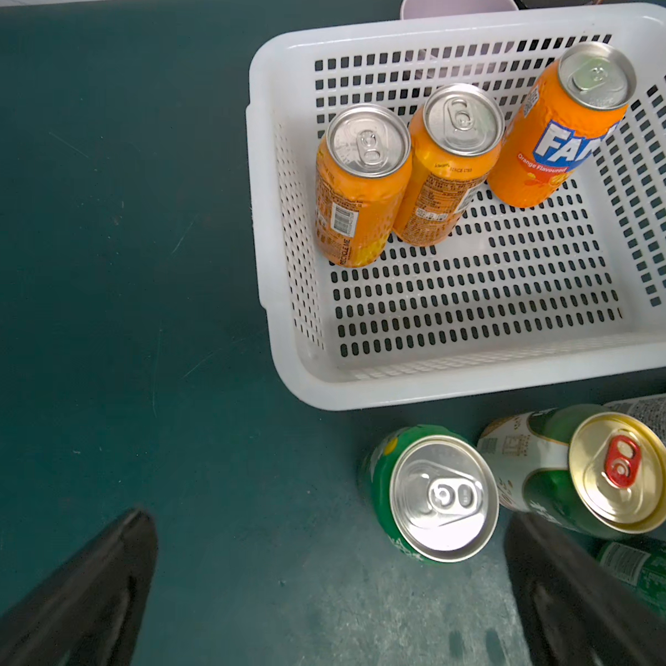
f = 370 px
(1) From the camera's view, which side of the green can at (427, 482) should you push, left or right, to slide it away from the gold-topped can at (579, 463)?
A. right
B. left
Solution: A.
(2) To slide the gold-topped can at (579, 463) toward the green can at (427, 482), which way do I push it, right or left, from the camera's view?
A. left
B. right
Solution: A.
